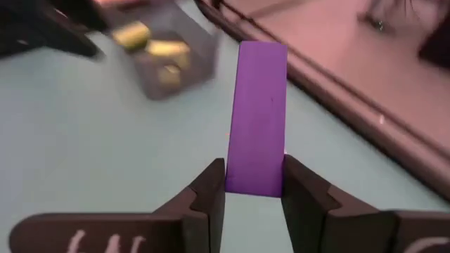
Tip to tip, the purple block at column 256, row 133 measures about seven centimetres.
